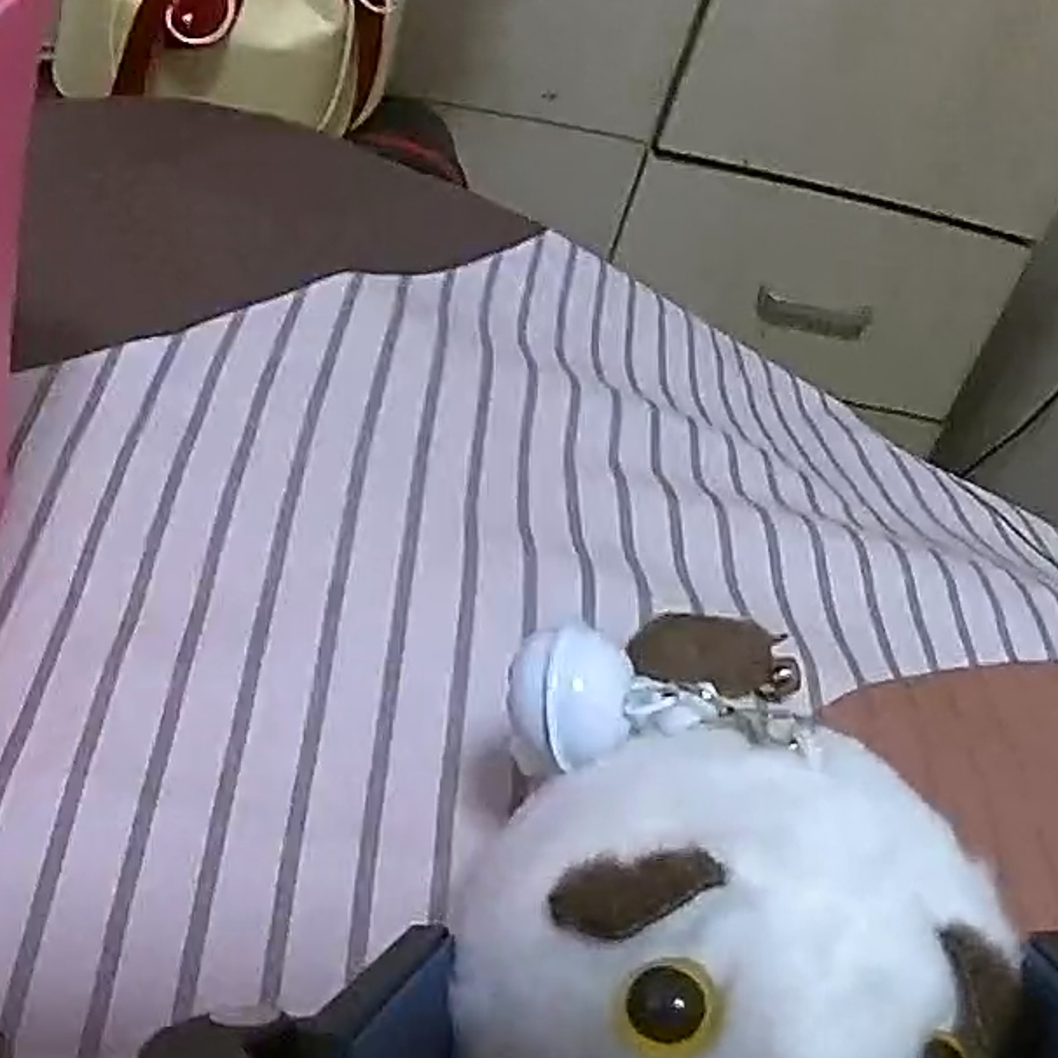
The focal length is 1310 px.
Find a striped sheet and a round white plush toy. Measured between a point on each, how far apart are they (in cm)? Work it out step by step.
Striped sheet: pixel (212, 735), depth ≈ 20.8 cm
Round white plush toy: pixel (735, 989), depth ≈ 13.4 cm
Gap across the image ≈ 9.0 cm
Depth gap = 20.8 - 13.4 = 7.4 cm
Straight-line distance = sqrt(gap across the image^2 + depth gap^2) = sqrt(9.0^2 + 7.4^2) = 11.7 cm
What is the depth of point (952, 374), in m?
1.108
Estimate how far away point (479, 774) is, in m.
0.225
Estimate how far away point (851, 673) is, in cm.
28.3
